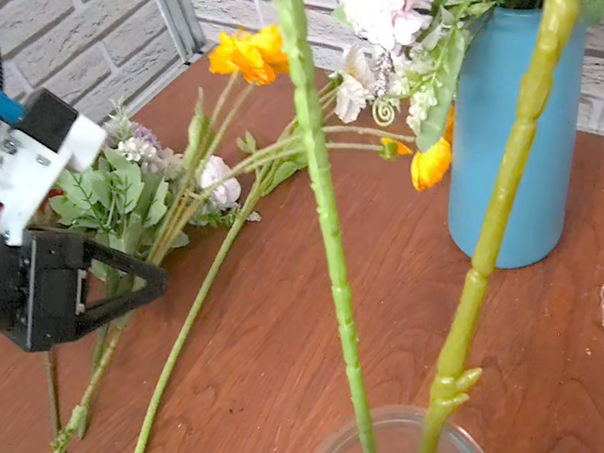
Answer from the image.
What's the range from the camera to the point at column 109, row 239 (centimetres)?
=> 52.8 cm
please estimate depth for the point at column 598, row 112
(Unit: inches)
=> 20.9 in
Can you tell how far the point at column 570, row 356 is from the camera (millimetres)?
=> 378 mm
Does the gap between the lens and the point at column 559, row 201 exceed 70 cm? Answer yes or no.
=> No
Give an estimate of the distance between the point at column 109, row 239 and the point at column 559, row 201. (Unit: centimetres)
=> 40.7 cm
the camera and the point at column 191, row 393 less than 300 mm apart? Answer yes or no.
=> No
